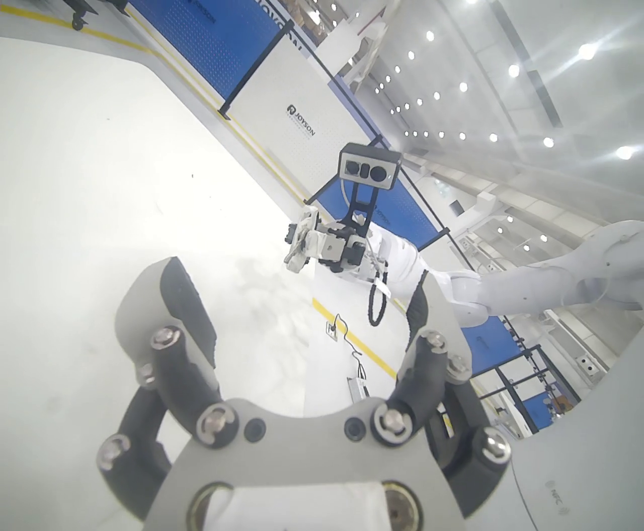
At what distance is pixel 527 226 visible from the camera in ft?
16.964

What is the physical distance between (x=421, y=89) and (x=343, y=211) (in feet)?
15.372

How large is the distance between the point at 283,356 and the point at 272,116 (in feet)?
10.554

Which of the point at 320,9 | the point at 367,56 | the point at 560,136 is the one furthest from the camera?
the point at 367,56

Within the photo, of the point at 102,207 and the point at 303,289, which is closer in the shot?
the point at 102,207

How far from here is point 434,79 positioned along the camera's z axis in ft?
16.853

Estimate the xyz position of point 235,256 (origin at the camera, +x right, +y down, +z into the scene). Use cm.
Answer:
(-12.2, -1.6, 38.2)

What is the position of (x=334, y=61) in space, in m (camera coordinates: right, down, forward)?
(0.474, -4.445, 5.048)

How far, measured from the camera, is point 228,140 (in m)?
2.704

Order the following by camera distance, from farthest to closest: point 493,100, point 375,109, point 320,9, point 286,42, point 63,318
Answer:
point 375,109 → point 320,9 → point 493,100 → point 286,42 → point 63,318

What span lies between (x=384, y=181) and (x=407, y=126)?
25.999 feet

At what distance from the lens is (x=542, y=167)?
447.3 centimetres

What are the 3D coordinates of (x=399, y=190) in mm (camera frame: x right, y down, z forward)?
(1158, -1010, 3193)

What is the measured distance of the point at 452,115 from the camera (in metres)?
5.523

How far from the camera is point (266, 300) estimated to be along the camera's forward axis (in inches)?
14.92

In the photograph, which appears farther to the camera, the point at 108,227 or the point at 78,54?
the point at 78,54

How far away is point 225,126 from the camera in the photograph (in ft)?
9.347

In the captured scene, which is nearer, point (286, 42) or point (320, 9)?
point (286, 42)

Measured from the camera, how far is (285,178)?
130.26 inches

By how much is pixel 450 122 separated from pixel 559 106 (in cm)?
260.5

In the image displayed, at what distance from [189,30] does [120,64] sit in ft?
10.135

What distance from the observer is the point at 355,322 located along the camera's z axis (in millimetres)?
2457

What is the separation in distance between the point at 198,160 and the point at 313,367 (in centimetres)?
139.9
